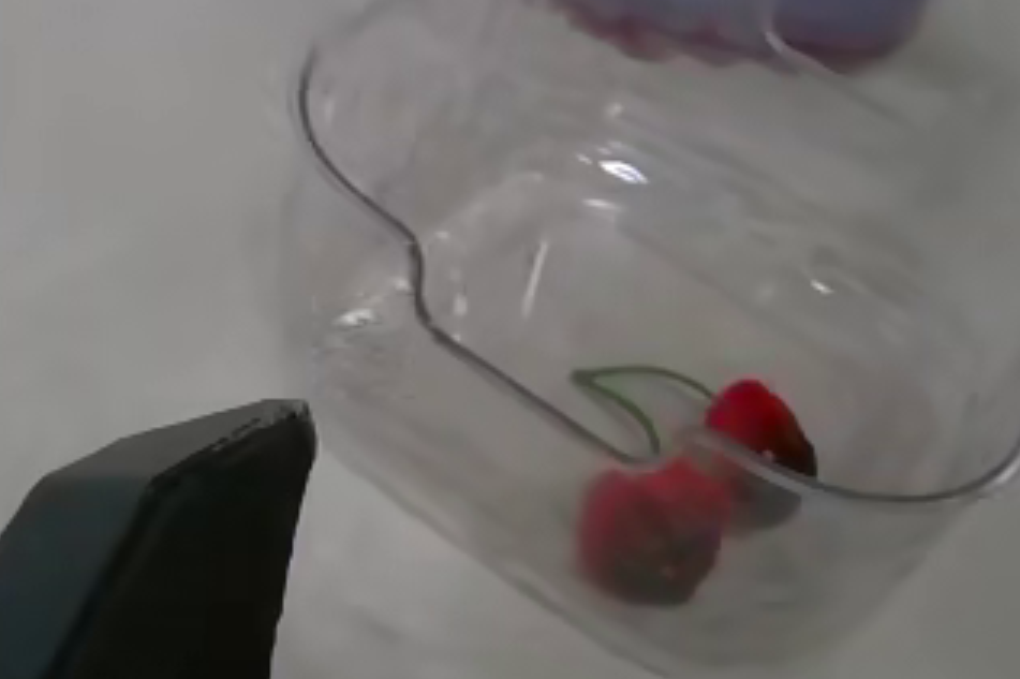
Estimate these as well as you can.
Width of the red cherry at (654, 526) please.
about 30 millimetres
How far away does the red cherry at (654, 526) sit from the point where this was shot?
about 266 millimetres
